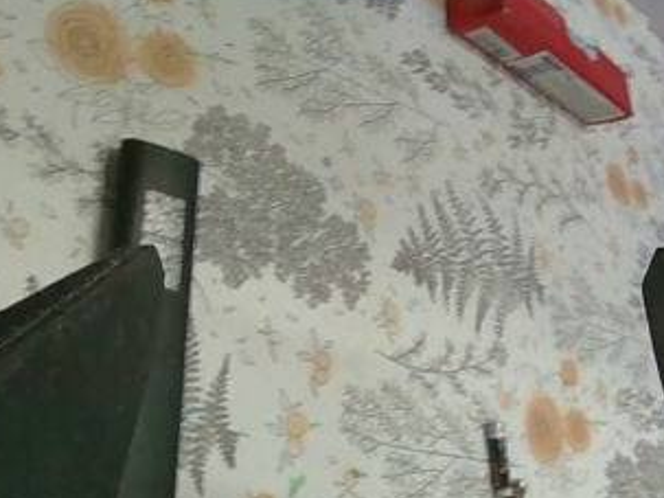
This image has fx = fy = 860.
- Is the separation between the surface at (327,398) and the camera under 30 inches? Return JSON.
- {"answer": true}
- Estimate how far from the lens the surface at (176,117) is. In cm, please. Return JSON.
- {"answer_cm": 40.9}
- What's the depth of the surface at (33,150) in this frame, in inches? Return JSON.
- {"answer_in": 14.0}
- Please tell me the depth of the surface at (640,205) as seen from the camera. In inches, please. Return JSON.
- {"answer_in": 29.4}
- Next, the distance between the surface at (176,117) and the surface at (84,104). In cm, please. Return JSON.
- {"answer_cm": 4.7}
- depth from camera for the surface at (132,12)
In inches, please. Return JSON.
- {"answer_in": 15.9}
